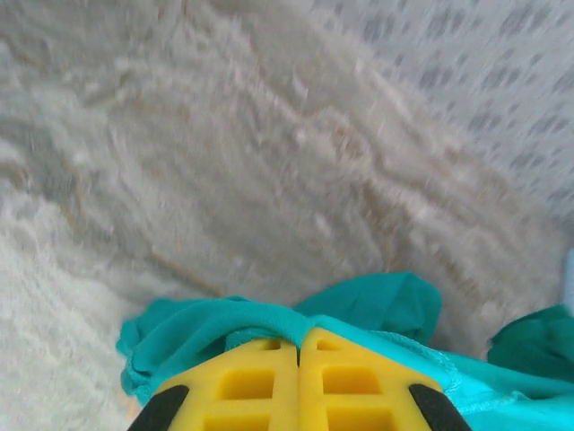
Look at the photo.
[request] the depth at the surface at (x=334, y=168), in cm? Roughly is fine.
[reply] 45 centimetres.
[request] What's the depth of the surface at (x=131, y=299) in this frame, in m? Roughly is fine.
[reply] 0.32 metres.
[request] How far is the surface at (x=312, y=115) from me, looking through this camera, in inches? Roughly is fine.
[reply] 18 inches.
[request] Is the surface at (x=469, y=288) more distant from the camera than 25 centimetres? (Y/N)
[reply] Y.
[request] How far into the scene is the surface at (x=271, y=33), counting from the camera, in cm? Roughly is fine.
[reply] 44 centimetres.
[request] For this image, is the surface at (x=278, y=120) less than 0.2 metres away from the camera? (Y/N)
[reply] N.
